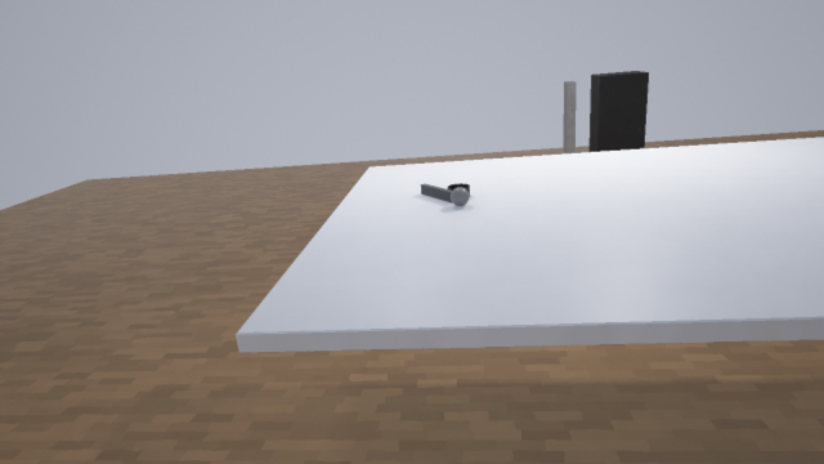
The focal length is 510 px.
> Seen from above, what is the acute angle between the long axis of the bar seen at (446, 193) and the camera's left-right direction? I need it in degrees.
55
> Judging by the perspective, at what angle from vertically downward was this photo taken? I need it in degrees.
71
